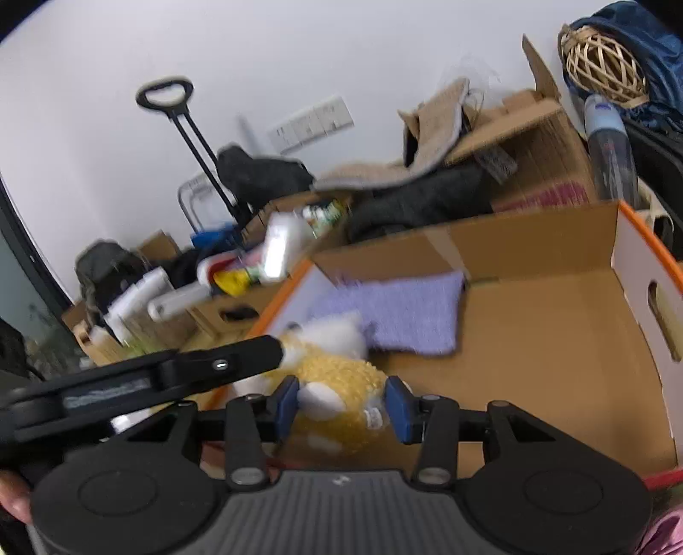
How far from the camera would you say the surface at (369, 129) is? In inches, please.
Roughly 28.8 in.
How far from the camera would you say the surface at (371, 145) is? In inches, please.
Roughly 30.0 in.
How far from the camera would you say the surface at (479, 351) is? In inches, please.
Roughly 9.1 in.
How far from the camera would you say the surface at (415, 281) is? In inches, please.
Roughly 11.3 in.
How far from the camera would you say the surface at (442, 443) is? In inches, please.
Roughly 2.7 in.
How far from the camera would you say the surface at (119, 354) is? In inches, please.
Roughly 17.4 in.
